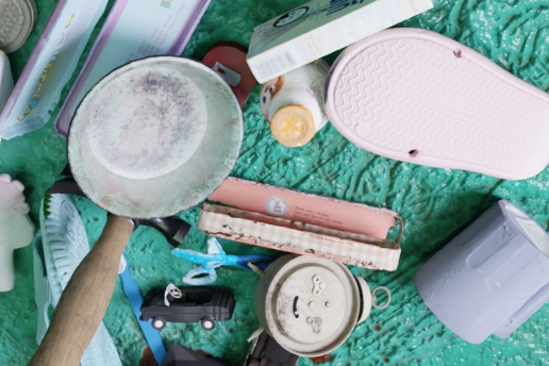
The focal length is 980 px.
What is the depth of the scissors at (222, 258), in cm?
90.3
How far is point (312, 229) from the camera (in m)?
0.86
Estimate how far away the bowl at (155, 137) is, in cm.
85.5
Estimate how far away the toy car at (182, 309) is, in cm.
95.8
